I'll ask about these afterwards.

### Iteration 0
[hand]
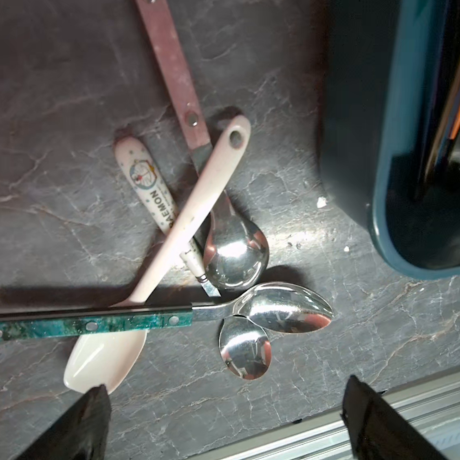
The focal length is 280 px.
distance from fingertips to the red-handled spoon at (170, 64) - 12.8 cm
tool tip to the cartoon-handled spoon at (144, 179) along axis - 7.3 cm

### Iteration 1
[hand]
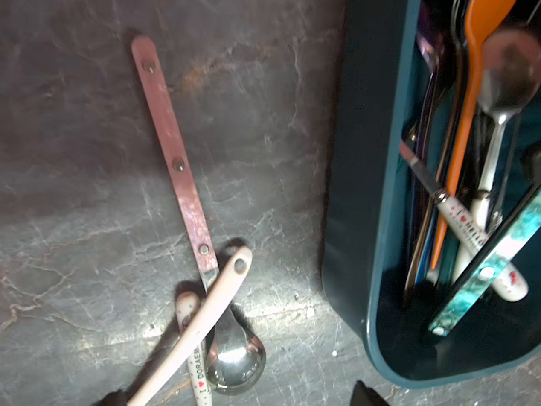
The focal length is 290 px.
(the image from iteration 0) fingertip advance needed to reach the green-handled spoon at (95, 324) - 5.8 cm

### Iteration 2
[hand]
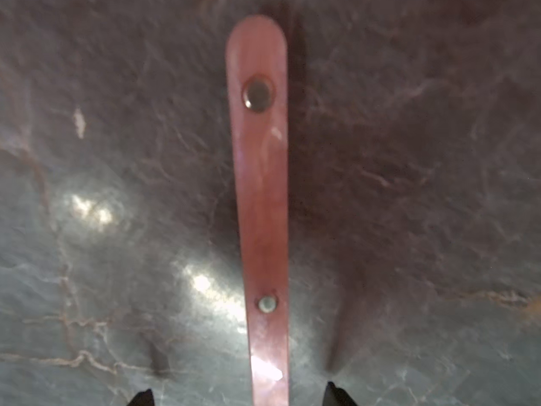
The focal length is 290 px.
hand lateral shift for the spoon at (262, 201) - right 0.5 cm
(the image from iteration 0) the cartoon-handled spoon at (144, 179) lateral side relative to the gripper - left
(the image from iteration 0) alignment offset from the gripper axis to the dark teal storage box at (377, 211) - right 5.9 cm, then up 4.9 cm
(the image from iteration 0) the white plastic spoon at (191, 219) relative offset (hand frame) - left 2.0 cm, then up 3.3 cm, then forward 7.2 cm
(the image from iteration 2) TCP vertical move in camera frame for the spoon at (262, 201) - up
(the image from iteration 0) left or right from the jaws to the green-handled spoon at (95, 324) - left
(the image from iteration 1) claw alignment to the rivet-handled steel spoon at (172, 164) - left 3.6 cm, then up 5.3 cm
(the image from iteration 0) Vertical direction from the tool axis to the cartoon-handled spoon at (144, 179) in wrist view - up
